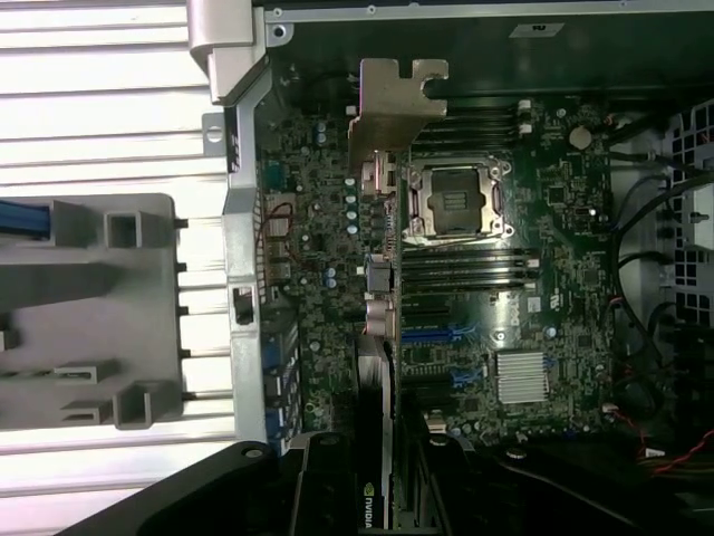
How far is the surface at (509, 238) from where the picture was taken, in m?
0.387 m
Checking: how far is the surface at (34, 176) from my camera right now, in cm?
39.4 cm
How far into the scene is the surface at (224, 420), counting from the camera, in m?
0.403 m
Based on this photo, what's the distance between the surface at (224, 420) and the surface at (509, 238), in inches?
12.0 in
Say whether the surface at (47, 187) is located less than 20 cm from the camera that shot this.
No
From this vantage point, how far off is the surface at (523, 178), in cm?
38.6 cm
